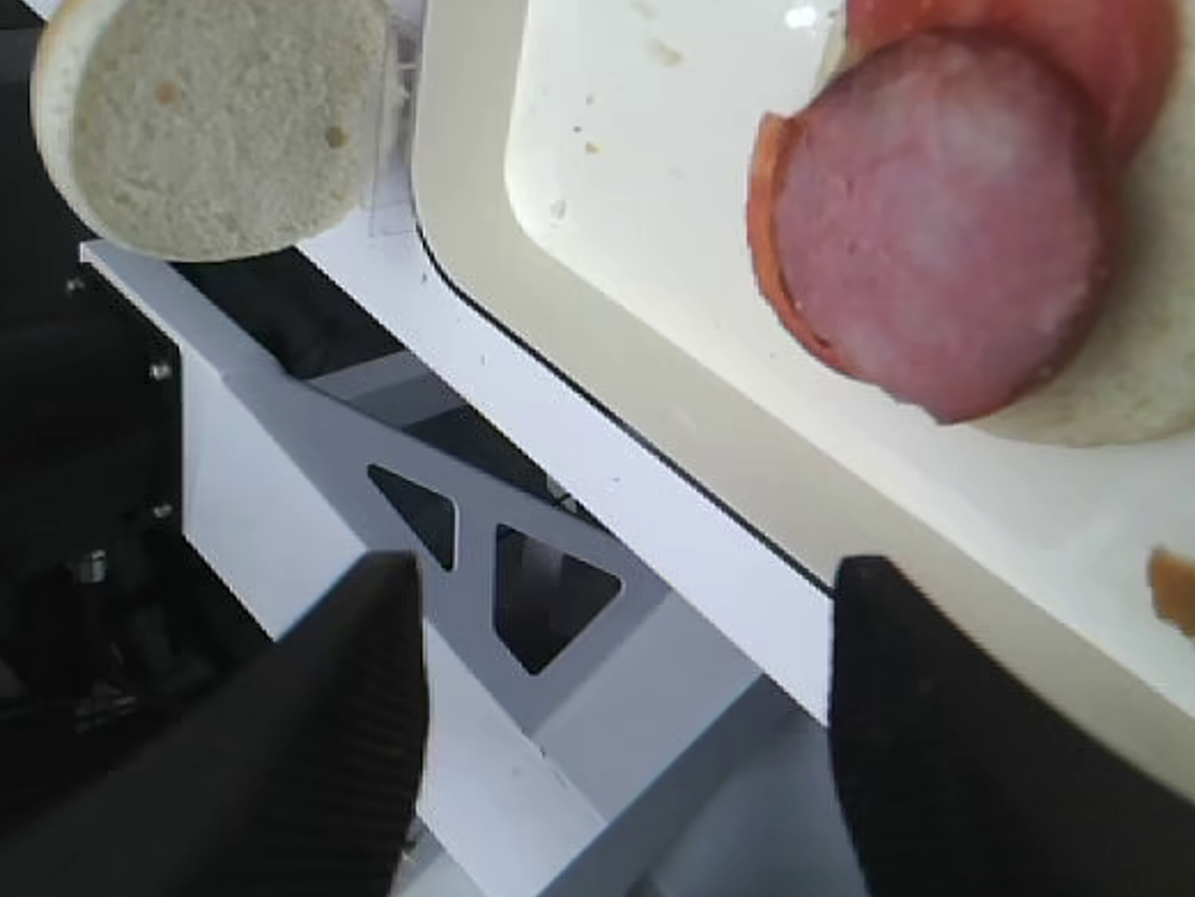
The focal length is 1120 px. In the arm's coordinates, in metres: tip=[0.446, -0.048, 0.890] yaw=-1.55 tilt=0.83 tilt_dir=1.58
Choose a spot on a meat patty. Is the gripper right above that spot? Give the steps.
Meat patty: at (943, 228)
Going straight down, the gripper lands at: (1083, 388)
Error right in the image ~ -0.014 m
Error up in the image ~ 0.028 m
Image right, in the arm's axes = (cos(yaw), sin(yaw)) = (cos(-1.55), sin(-1.55)) = (0.021, -1.000)
Image up, in the arm's axes = (-sin(yaw), cos(yaw)) = (1.000, 0.021)
Move = error right * image right + error up * image up = -0.014 * (0.021, -1.000) + 0.028 * (1.000, 0.021) = (0.028, 0.015) m
Goal = tip + move = (0.446, -0.048) + (0.028, 0.015) = (0.474, -0.033) m
Length of the move = sqrt(0.028**2 + 0.015**2) = 0.032 m
Lined up (within 0.02 m)? 0.032 >= 0.02, so no
